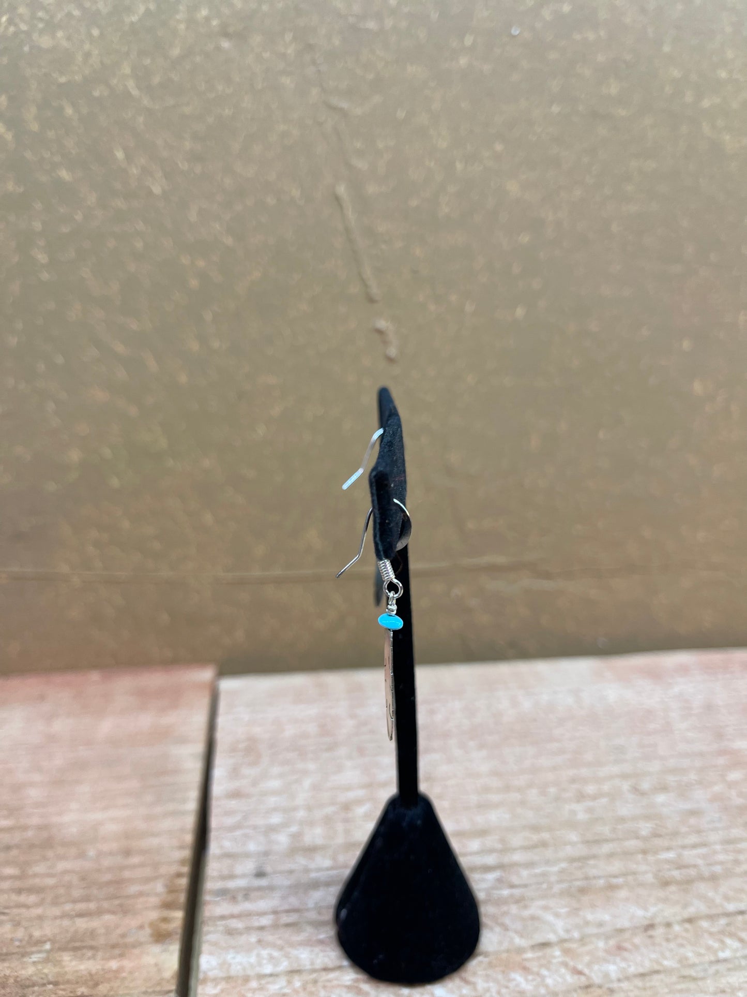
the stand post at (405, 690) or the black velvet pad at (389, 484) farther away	stand post
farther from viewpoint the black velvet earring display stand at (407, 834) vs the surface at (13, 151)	surface at (13, 151)
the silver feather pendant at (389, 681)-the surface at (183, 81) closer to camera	silver feather pendant at (389, 681)
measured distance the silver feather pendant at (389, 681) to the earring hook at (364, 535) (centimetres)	3.0
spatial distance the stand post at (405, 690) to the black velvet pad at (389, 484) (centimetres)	5.1
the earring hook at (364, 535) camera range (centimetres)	16.5
